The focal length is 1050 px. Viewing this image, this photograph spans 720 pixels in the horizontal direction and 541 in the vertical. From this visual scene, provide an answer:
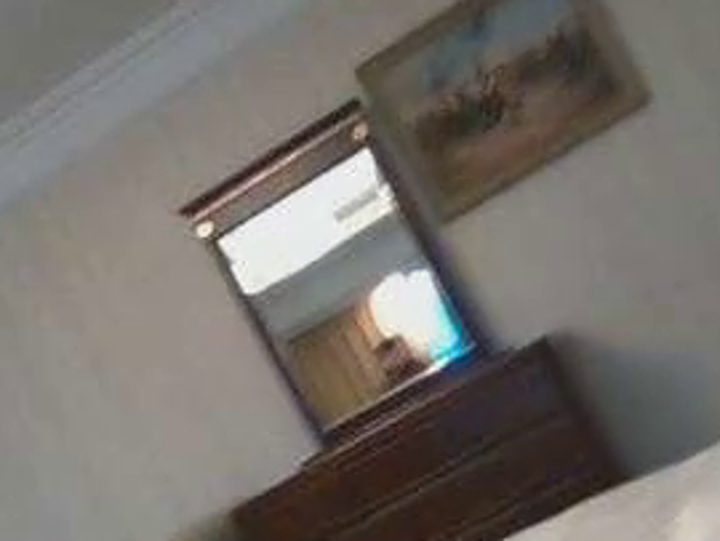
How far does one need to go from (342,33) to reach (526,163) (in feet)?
2.497

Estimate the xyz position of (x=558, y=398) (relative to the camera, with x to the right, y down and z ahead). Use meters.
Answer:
(0.574, 0.368, 2.960)

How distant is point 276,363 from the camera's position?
3616mm

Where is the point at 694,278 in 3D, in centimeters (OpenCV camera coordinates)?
(108.3, 2.4, 332.8)

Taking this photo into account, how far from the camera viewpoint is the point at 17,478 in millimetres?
3909

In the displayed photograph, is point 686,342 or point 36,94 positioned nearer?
point 686,342

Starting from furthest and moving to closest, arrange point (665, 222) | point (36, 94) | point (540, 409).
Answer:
point (36, 94), point (665, 222), point (540, 409)

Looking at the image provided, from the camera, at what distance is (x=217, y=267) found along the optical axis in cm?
372.2

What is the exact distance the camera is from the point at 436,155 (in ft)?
11.646

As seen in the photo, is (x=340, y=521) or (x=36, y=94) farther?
(x=36, y=94)

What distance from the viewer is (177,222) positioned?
3.778 meters

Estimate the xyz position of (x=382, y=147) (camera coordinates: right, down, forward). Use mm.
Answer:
(83, -401, 3583)

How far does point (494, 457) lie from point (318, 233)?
1049mm

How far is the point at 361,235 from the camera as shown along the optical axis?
3580mm

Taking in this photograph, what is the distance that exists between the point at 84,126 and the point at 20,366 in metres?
0.897

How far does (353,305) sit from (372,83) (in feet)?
2.424

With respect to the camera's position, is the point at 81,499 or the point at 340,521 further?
the point at 81,499

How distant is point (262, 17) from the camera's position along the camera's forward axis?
3.718m

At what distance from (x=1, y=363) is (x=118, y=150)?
89.9 cm

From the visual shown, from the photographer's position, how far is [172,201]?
3785 mm

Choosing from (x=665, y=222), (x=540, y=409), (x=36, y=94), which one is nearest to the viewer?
(x=540, y=409)

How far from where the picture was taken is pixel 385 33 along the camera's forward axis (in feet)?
11.837

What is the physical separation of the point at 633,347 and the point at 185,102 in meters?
1.750
